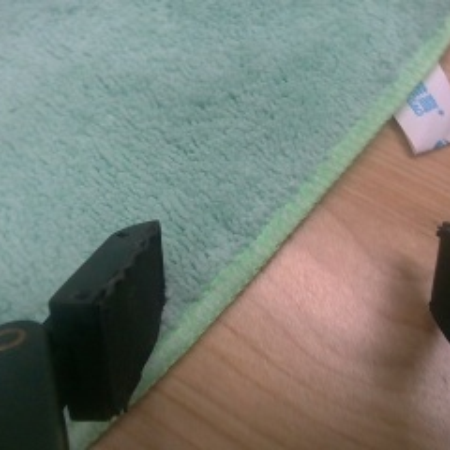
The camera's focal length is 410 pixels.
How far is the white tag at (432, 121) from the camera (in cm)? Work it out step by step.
True size ≈ 1.9 cm
Endpoints: (417, 89), (444, 145)
Apparent size = √((444 - 417)² + (145 - 89)²) = 62 px
Distance from the camera = focal length × true size / apparent size = 410 × 1.9 / 62 = 12.6 cm
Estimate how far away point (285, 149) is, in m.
0.107
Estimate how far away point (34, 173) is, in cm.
10.3
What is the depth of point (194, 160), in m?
0.105
